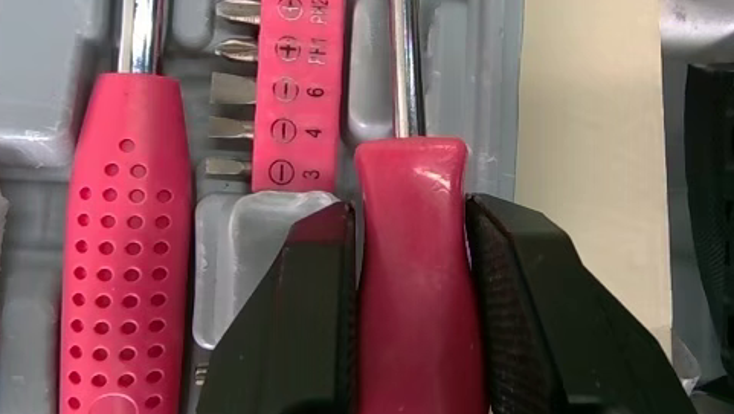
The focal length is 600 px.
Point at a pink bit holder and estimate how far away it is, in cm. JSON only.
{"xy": [289, 61], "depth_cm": 12.0}
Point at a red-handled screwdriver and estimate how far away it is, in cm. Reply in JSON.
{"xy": [408, 306], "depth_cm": 8.5}
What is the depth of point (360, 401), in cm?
8.1
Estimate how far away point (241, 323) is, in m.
0.069
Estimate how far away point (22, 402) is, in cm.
11.9
